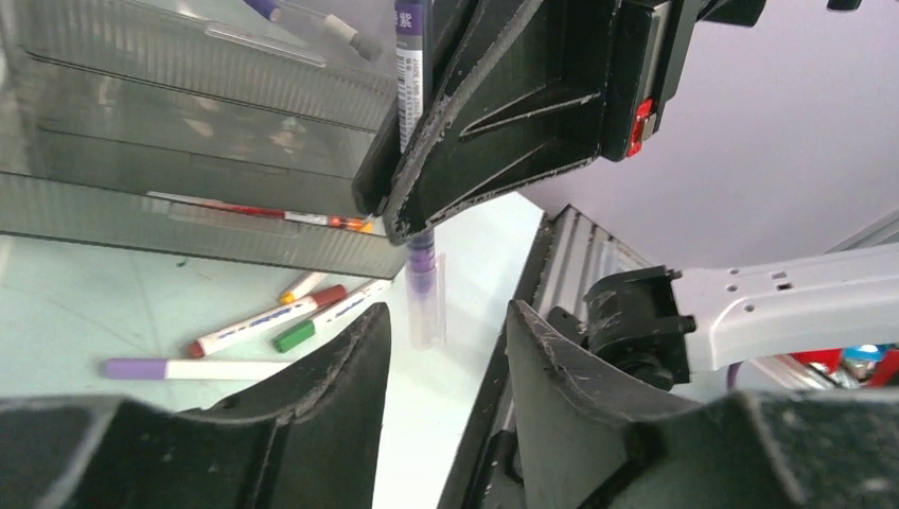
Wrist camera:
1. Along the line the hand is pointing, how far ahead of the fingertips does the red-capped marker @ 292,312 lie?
About 4.1 inches
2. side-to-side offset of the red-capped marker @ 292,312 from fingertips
4.6 inches left
